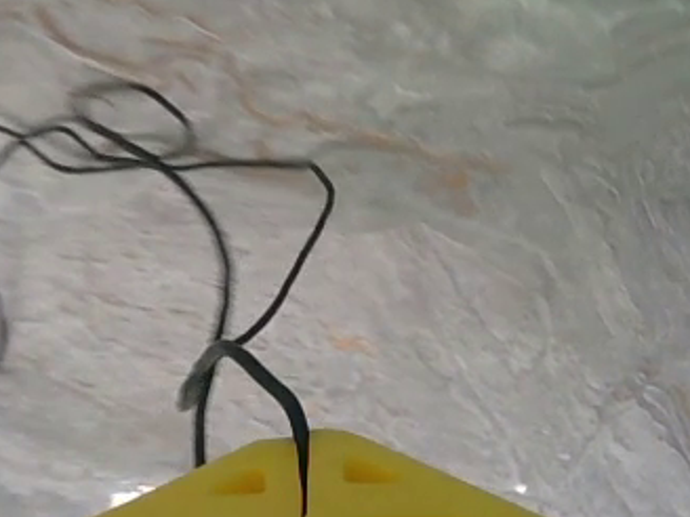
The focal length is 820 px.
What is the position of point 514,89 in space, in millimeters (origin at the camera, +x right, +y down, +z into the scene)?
(40, -40, 192)

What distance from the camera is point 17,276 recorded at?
0.793 ft

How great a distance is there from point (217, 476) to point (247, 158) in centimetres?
14.1

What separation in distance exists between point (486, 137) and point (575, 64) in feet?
0.09

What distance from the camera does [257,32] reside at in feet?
0.69

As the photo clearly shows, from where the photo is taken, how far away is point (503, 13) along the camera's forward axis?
19.2cm

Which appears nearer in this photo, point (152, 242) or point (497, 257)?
point (497, 257)

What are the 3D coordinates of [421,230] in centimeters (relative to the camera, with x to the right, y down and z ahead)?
(1.8, -0.7, 20.2)

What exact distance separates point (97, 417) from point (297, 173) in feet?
0.30

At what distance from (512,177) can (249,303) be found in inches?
2.96

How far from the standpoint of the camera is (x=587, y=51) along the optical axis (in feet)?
0.61

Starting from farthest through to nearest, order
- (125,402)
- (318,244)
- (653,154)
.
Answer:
(125,402)
(318,244)
(653,154)

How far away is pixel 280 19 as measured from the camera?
0.21 metres

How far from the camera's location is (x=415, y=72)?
19.9cm

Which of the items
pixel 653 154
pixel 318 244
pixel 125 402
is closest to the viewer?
pixel 653 154

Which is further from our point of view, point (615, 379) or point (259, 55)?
point (259, 55)

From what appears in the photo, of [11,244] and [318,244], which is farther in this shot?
[11,244]

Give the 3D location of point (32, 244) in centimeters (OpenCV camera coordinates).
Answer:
(-9.3, -0.4, 23.9)

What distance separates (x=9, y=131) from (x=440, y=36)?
0.13 meters

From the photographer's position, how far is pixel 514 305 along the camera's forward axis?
19.6 centimetres

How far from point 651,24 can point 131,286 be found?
0.15 meters

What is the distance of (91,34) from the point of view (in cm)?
22.8

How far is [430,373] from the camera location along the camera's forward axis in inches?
8.01
